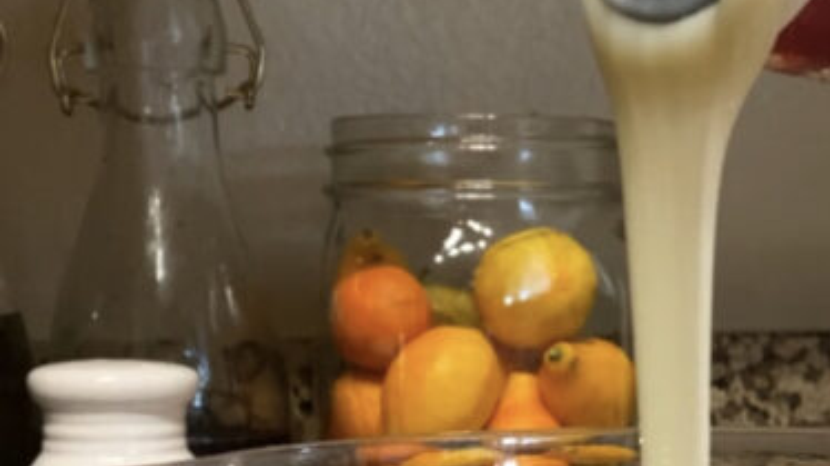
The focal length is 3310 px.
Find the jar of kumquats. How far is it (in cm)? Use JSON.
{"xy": [476, 278], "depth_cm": 62.7}
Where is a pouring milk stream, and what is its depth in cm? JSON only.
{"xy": [671, 158], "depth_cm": 44.3}
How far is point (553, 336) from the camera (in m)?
0.62
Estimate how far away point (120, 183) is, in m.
0.64
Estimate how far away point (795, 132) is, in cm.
70.2
